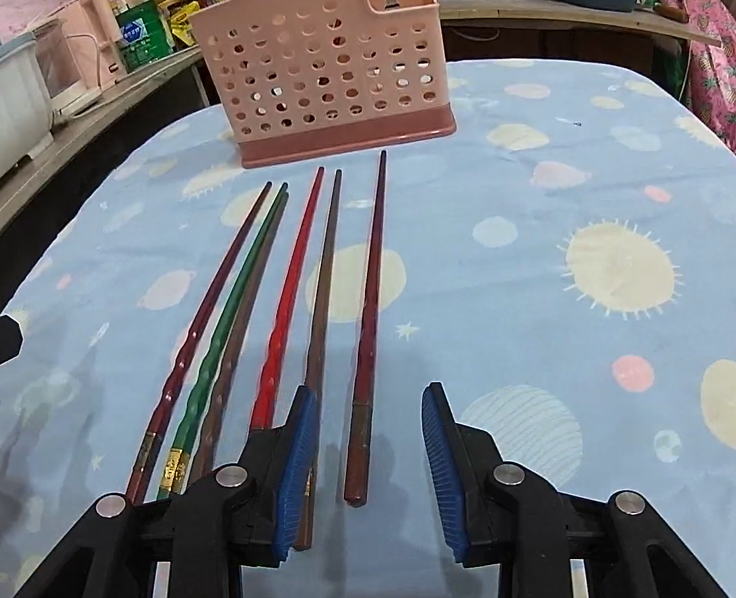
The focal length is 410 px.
camera-to-spot at pixel (x=274, y=51) distance	25.5 centimetres
the spot at pixel (x=647, y=140) to the spot at pixel (x=645, y=160) straight line	3.7 centimetres
more distant of the spot at pixel (x=187, y=507) / the spot at pixel (x=645, y=160)	the spot at pixel (x=645, y=160)
true distance the spot at pixel (x=214, y=175) to the spot at pixel (x=274, y=51)	12.9 centimetres
the spot at pixel (x=616, y=391) distance from lens	13.8 centimetres
the spot at pixel (x=647, y=140) camera range	25.2 centimetres
